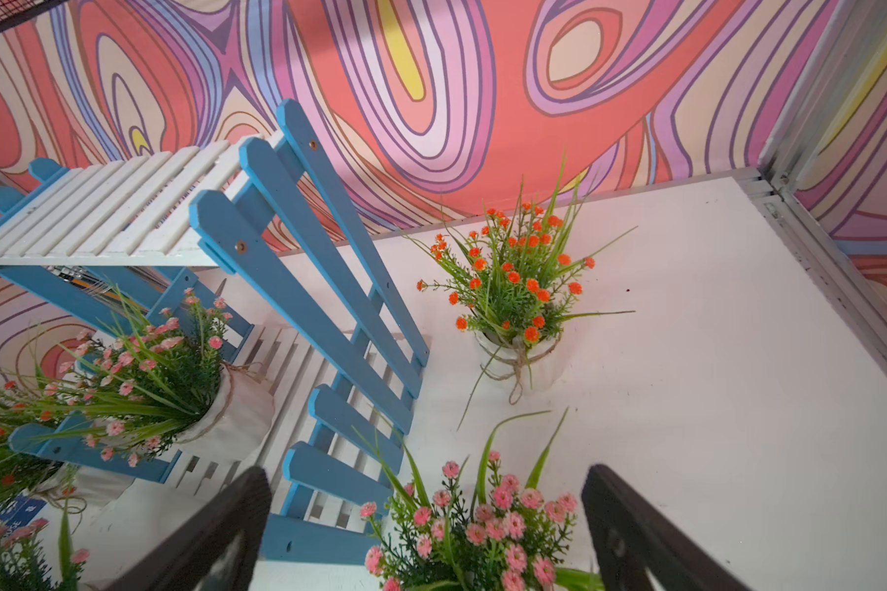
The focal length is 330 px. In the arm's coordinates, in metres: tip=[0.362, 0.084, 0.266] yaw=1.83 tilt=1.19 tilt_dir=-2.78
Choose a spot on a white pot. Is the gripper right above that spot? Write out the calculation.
White pot: at (230, 432)
Where the gripper would land: (483, 536)
Gap right in the picture ≈ -0.274 m
Gap up in the picture ≈ 0.103 m
Picture right, in the arm's axes = (cos(yaw), sin(yaw)) = (cos(1.83), sin(1.83)) = (-0.256, 0.967)
Picture up, in the arm's axes = (-sin(yaw), cos(yaw)) = (-0.967, -0.256)
Move = gap right × picture right + gap up × picture up = -0.274 × (-0.256, 0.967) + 0.103 × (-0.967, -0.256) = (-0.029, -0.291) m
Target = tip + move = (0.362, 0.084) + (-0.029, -0.291) = (0.333, -0.207) m
Length of the move = √((-0.029)² + (-0.291)²) = 0.292 m
Lined up (within 0.02 m)? 0.292 ≥ 0.02, so no
